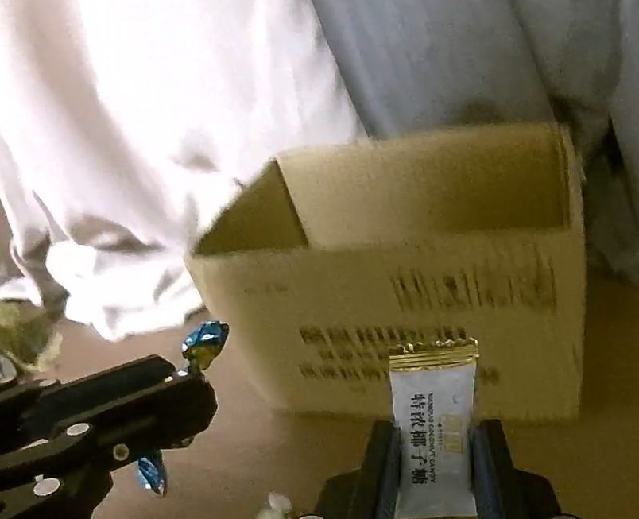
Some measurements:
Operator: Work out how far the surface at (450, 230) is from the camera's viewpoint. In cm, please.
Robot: Around 37.9 centimetres.
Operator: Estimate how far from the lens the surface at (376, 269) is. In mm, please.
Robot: Maybe 250 millimetres.
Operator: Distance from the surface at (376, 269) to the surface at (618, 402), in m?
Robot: Around 0.188 metres, point to point.
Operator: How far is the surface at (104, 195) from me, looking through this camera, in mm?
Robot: Approximately 485 millimetres.
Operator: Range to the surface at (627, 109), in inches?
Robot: I'd say 10.5 inches.
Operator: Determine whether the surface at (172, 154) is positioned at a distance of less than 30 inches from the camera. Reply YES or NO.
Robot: YES.
